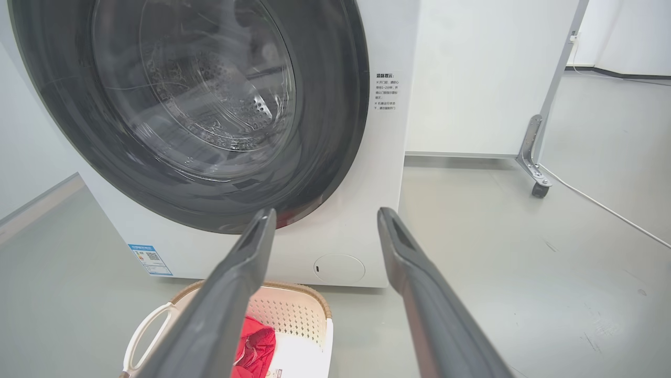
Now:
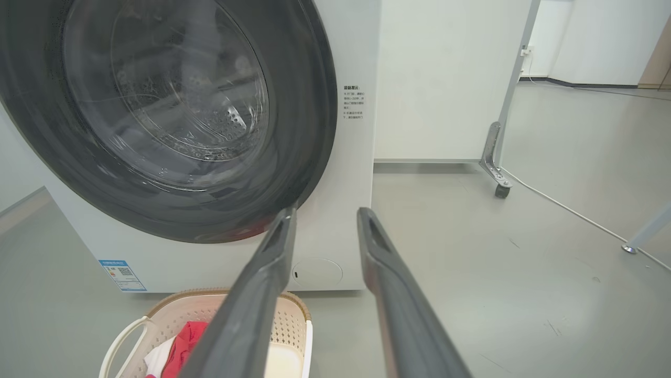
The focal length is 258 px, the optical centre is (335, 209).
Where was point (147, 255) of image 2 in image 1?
[173, 242]
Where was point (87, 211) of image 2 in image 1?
[117, 197]
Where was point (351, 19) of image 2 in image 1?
out of view
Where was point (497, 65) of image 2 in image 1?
[542, 53]
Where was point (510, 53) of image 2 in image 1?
[558, 39]
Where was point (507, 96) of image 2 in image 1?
[551, 86]
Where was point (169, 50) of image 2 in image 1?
[196, 36]
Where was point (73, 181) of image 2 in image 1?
[103, 168]
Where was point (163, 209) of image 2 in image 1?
[189, 199]
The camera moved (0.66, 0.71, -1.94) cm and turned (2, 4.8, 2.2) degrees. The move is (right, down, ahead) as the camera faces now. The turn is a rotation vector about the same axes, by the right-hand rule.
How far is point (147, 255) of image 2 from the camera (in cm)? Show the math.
Match in image 1: (173, 242)
Lens distortion: small
Without the rotation = (173, 242) rotated by (-2, -4.8, -2.2) degrees = (142, 260)
Parallax in x = 142 - 147 = -5 px, too small to triangulate
Depth ~ 54.4 cm
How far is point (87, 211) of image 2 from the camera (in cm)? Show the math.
Match in image 1: (117, 197)
Lens distortion: too large to triangulate
Depth ~ 48.1 cm
